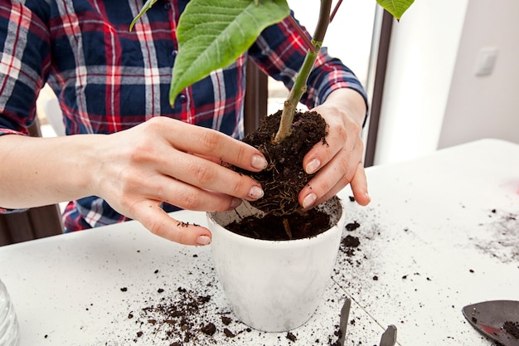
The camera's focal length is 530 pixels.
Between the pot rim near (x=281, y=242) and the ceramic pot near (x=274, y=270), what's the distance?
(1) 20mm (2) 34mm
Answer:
2
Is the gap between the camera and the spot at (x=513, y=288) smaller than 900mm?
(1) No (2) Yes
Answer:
2
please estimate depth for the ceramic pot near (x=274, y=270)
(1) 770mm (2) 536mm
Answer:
2
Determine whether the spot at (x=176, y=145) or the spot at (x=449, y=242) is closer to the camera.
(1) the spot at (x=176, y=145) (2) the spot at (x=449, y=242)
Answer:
1
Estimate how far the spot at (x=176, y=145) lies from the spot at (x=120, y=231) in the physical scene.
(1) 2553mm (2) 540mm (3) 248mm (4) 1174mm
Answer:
3
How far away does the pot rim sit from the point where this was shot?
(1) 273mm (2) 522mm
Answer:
2
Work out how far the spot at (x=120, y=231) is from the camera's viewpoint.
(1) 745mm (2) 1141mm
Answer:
1
